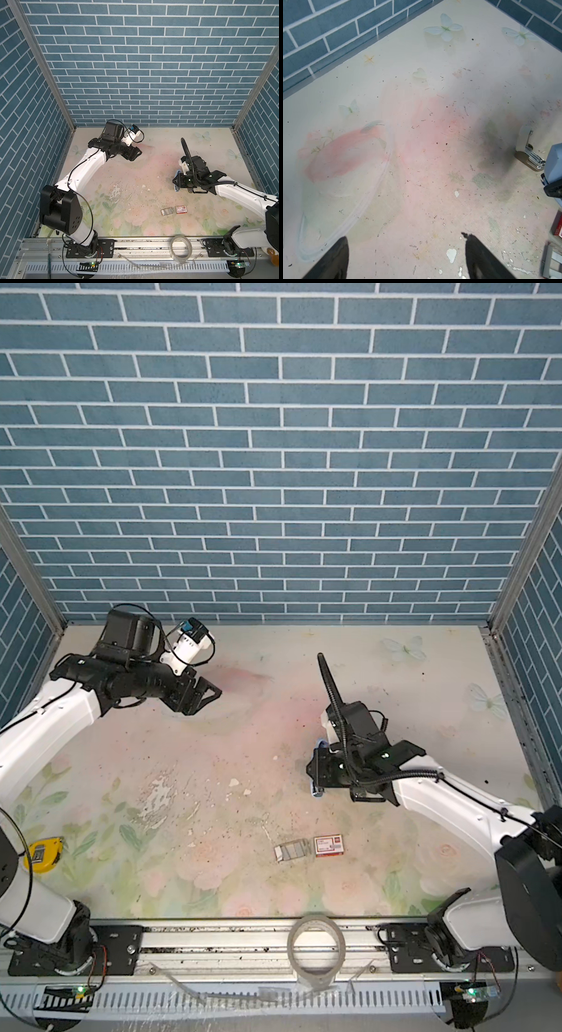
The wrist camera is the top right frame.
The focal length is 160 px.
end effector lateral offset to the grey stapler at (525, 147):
right 252 mm
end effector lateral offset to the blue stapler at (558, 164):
right 198 mm
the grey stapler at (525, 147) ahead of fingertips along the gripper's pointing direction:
231 mm
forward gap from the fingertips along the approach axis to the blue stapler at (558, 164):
109 mm
